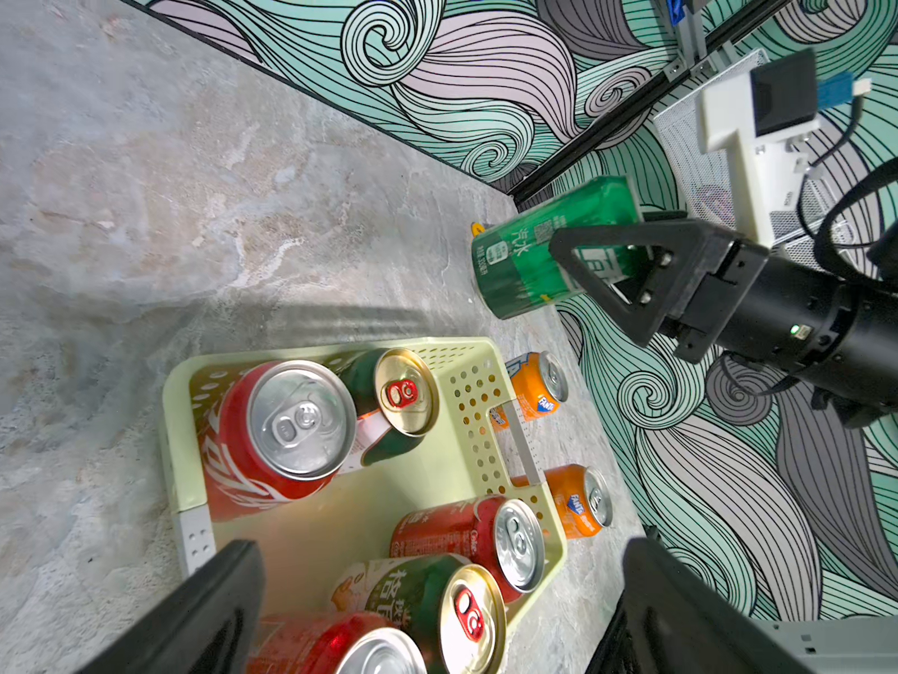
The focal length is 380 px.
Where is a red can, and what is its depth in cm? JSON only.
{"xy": [488, 529], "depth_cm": 25.0}
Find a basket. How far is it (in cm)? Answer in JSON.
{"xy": [315, 534], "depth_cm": 27.4}
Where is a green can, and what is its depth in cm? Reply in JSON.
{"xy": [521, 279], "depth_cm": 26.5}
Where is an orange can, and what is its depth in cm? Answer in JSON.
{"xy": [577, 483], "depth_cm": 37.0}
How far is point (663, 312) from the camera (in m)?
0.211
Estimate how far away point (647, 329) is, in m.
0.217
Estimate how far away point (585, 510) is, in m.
0.360
